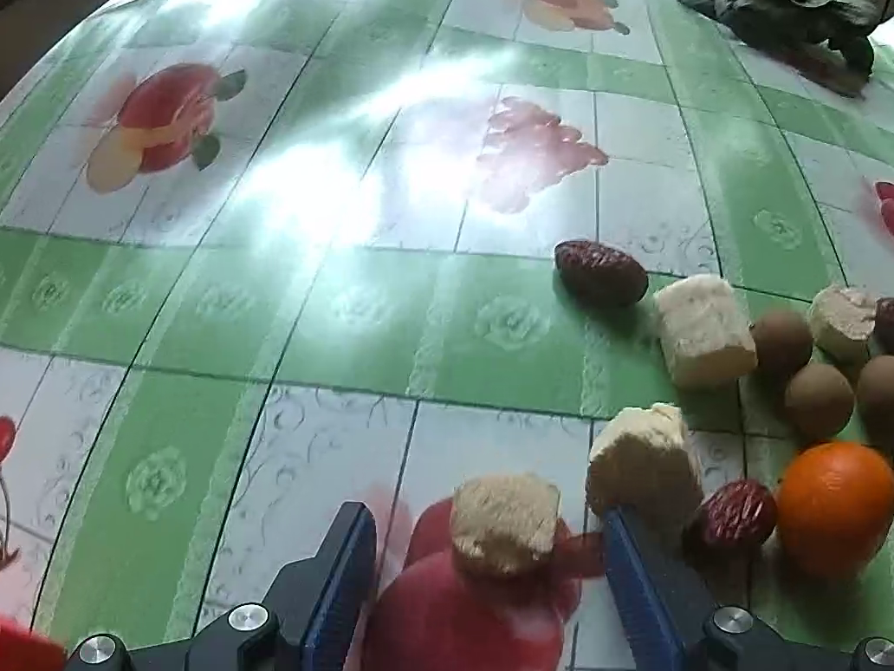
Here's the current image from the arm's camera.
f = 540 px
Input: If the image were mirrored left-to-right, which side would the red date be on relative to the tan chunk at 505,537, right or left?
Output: Left
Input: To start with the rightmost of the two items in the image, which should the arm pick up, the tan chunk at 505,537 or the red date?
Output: The red date
